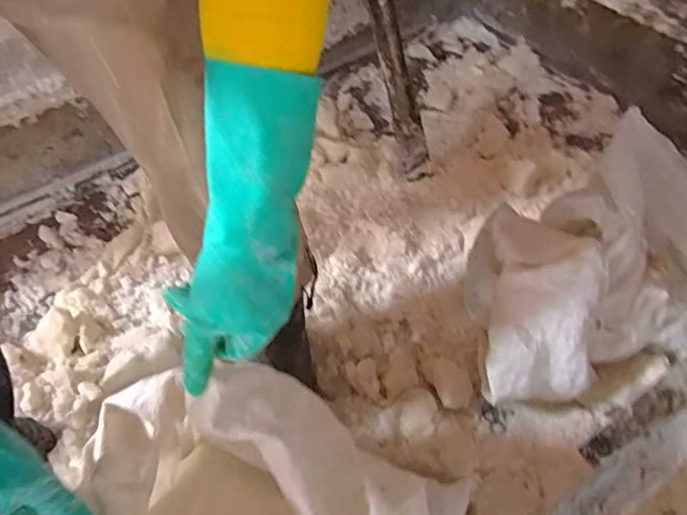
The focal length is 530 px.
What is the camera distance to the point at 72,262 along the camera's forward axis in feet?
3.323

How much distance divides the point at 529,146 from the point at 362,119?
14.85 inches

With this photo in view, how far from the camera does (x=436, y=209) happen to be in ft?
3.535

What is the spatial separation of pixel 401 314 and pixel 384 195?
290 mm

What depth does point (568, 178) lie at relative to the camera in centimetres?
106.0

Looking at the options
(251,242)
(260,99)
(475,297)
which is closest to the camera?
(260,99)

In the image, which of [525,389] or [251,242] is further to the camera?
[525,389]

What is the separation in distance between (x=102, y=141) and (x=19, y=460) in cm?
76.4

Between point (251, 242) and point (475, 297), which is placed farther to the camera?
point (475, 297)

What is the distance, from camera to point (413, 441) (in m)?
0.769

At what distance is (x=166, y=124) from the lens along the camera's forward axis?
18.21 inches

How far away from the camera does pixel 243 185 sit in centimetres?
37.7

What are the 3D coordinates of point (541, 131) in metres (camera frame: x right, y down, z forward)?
(0.432, -0.275, 1.166)

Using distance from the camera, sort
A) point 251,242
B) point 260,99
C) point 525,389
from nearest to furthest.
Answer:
point 260,99
point 251,242
point 525,389

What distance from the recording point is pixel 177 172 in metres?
0.490

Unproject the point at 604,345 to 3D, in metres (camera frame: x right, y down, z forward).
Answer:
(0.368, 0.125, 0.747)

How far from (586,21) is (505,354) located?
77.4 centimetres

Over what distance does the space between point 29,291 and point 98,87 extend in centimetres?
63.7

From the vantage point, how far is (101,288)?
968 millimetres

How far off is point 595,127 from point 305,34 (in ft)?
3.161

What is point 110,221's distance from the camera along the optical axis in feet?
3.494

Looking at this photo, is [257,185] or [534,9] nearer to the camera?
[257,185]

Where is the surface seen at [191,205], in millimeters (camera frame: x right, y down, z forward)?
(-146, -50, 507)
